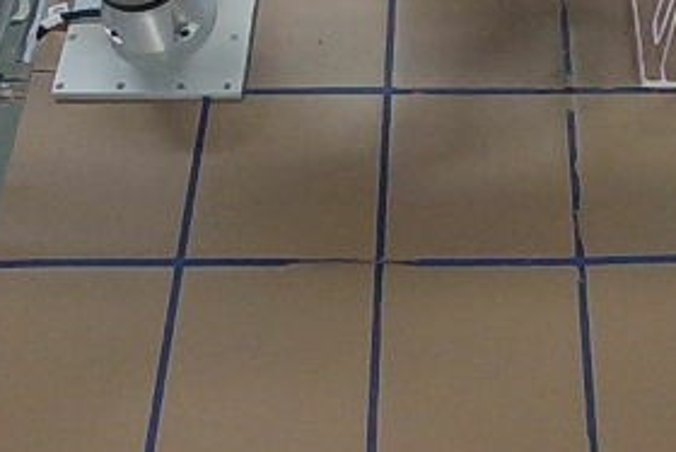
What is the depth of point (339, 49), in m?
1.22
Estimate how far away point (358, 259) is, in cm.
106.3
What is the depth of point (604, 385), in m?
0.99
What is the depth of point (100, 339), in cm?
101.7
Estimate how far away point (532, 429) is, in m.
0.96
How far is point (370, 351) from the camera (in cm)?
100.8
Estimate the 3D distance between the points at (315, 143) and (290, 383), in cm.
30.6
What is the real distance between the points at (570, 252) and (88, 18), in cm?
72.7
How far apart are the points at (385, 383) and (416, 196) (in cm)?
23.0
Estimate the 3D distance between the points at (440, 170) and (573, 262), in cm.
20.3
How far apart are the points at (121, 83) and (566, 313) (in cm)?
65.0
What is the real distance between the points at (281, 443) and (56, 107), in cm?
54.2
